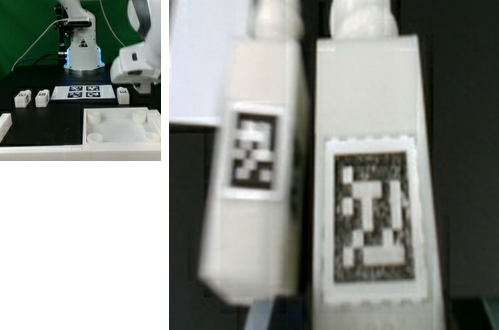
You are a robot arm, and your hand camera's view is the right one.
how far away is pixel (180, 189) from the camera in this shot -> 19.2 cm
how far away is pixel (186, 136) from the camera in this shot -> 20.0 cm
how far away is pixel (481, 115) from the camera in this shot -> 18.8 cm
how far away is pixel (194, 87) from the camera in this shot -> 20.8 cm
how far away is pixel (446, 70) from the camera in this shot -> 19.7 cm
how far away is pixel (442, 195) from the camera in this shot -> 17.8 cm
